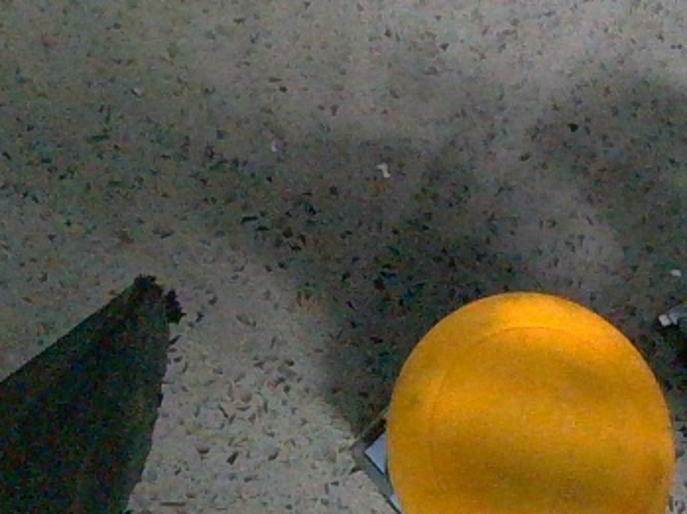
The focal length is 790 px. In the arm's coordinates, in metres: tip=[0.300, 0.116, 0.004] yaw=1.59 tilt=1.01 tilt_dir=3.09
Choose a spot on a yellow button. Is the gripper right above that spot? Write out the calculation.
Yellow button: pixel (528, 444)
Going straight down, the gripper lands at: (471, 317)
Error right in the picture ≈ 0.007 m
Error up in the picture ≈ -0.016 m
Picture right, in the arm's axes = (cos(yaw), sin(yaw)) = (cos(1.59), sin(1.59)) = (-0.019, 1.000)
Picture up, in the arm's axes = (-sin(yaw), cos(yaw)) = (-1.000, -0.019)
Move = error right × picture right + error up × picture up = 0.007 × (-0.019, 1.000) + (-0.016) × (-1.000, -0.019) = (0.016, 0.007) m
Goal = tip + move = (0.300, 0.116) + (0.016, 0.007) = (0.316, 0.123) m
Distance to move = √(0.016² + 0.007²) = 0.017 m
Lined up (within 0.02 m)? 0.017 < 0.02, so yes
